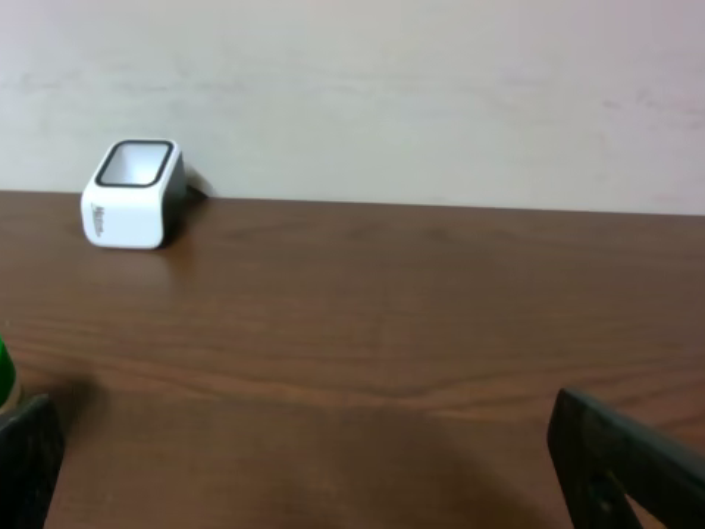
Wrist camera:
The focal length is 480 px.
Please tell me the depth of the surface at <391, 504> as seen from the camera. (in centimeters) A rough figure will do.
26 centimeters
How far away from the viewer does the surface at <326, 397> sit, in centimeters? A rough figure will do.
32 centimeters
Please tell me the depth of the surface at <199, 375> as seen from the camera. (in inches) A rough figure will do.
13 inches
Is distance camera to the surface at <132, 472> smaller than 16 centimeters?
No
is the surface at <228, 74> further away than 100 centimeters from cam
No
